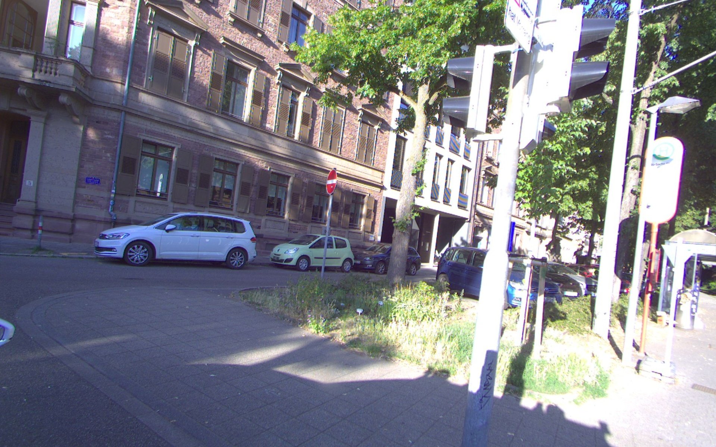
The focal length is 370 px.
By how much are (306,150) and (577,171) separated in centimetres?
1428

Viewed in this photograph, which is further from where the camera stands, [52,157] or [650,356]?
[52,157]

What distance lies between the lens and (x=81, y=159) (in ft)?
40.6

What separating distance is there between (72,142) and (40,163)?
3.83 feet

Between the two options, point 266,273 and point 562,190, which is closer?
point 562,190

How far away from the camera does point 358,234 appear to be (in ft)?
70.3

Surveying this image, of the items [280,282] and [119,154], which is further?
[119,154]

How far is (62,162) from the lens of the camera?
12216mm

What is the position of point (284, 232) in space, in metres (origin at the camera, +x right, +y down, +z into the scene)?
(-3.62, -0.02, 17.75)

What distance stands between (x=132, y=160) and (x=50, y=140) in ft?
7.72

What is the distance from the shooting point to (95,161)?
12503 mm

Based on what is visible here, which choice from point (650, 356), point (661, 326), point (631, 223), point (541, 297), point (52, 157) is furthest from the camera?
point (52, 157)

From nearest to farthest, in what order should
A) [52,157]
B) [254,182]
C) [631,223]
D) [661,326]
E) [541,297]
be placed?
[541,297]
[631,223]
[661,326]
[52,157]
[254,182]

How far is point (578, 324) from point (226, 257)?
9768 millimetres

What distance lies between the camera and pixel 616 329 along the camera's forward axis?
8.88m

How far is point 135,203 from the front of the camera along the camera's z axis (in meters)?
13.2

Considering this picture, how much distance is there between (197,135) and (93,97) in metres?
3.39

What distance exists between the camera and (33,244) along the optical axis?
11181 millimetres

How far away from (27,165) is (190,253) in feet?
21.0

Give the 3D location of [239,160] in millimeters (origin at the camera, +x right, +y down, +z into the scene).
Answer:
(-5175, -3040, 15849)

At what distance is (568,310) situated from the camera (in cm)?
907

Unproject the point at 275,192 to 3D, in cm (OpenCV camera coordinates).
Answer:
(-413, -194, 1811)

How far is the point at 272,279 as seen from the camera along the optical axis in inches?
427
